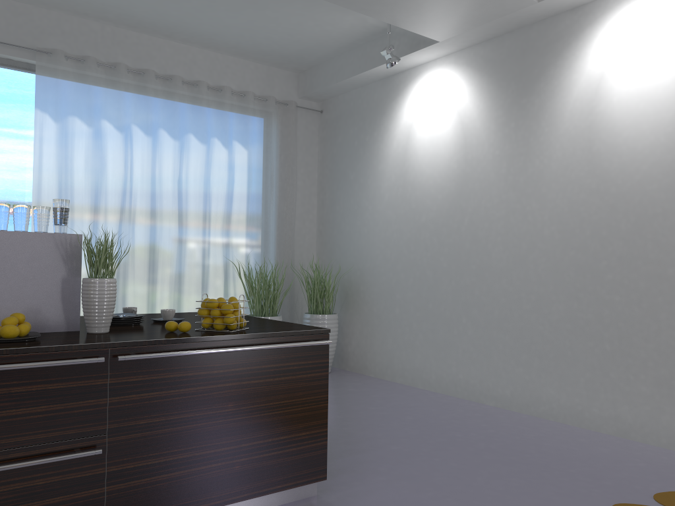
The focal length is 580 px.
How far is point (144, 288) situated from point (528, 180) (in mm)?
3748

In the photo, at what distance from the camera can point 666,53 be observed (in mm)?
3959

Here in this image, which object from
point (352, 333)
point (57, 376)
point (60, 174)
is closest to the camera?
point (57, 376)

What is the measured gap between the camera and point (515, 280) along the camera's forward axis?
4.87 meters

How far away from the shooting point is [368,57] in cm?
602

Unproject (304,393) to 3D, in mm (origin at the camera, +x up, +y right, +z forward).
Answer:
(-693, -164, 2880)

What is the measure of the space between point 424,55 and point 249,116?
6.85 feet

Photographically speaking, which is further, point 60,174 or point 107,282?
point 60,174

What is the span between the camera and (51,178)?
5.32 m

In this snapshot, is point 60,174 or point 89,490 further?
point 60,174

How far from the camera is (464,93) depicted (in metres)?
5.37

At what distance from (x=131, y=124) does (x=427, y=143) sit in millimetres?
2936

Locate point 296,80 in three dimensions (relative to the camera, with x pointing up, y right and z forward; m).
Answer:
(2.09, -0.49, 7.05)

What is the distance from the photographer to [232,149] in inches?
255

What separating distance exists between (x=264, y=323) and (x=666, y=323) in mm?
2701

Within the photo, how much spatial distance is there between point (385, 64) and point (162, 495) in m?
4.62

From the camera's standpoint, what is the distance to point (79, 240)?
270cm

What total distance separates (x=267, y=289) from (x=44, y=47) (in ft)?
10.1

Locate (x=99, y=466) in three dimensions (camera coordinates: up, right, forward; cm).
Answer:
(-84, -93, 229)

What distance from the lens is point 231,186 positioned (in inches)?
253

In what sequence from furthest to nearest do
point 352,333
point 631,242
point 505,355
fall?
point 352,333 → point 505,355 → point 631,242

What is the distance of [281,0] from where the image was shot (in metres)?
5.12

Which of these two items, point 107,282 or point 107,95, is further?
point 107,95
